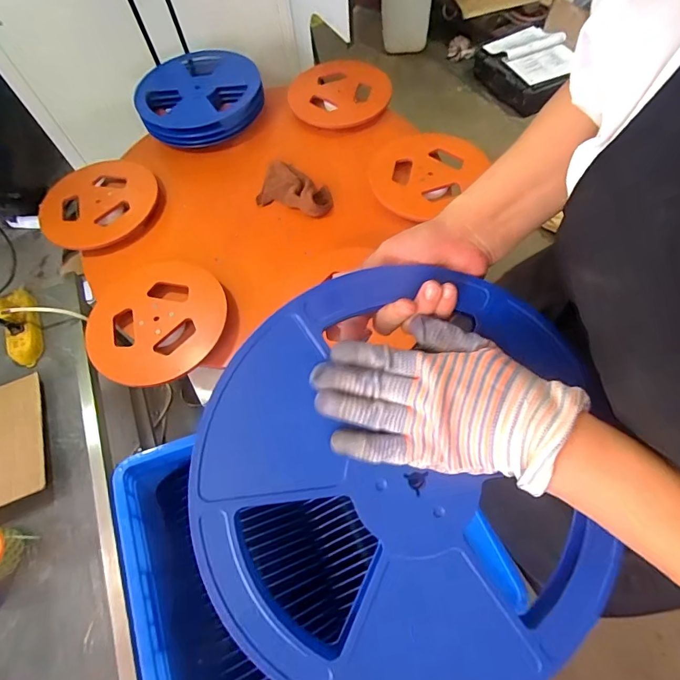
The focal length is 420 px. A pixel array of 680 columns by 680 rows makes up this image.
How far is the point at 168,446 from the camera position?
759mm

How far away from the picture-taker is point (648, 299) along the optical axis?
0.720 feet

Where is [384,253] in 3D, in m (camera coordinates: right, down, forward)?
(0.037, -0.071, 0.339)

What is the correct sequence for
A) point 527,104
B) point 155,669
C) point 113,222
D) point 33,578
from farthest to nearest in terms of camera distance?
point 527,104
point 113,222
point 33,578
point 155,669

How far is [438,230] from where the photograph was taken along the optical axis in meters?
0.337

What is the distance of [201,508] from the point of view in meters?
0.293

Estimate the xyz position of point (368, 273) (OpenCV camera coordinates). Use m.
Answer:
(0.022, -0.052, 0.323)

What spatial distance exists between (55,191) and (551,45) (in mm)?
2009

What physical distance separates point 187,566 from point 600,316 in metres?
0.801

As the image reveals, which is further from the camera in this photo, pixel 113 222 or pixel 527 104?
pixel 527 104

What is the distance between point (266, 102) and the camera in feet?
3.574

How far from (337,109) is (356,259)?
50.3cm

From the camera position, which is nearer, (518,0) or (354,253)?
(354,253)

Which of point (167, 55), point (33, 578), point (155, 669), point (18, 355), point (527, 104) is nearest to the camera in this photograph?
point (155, 669)

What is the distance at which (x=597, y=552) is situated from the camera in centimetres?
32.5

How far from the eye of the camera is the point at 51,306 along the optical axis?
932 mm

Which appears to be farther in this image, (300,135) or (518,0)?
(518,0)

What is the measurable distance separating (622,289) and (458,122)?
6.353 feet

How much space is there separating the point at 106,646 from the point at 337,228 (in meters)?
0.863

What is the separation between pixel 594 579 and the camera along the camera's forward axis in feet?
1.043

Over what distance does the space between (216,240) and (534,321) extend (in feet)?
2.566

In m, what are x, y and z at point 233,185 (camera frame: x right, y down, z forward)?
(-0.264, -0.380, 1.028)

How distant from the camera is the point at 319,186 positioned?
1020mm
